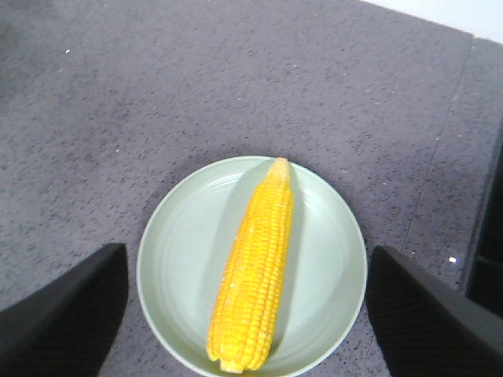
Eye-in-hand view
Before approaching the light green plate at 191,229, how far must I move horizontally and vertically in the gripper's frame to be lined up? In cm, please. To line the gripper up with the light green plate at 191,229 in its own frame, it should move 5.5 centimeters left and 10.9 centimeters down.
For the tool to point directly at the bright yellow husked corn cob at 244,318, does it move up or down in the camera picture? The gripper, to aim squarely at the bright yellow husked corn cob at 244,318, must move in the image down.
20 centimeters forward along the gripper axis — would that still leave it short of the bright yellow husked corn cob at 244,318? nope
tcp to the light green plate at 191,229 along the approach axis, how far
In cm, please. The axial distance from the jaws to the light green plate at 191,229 is 22.3 centimeters.
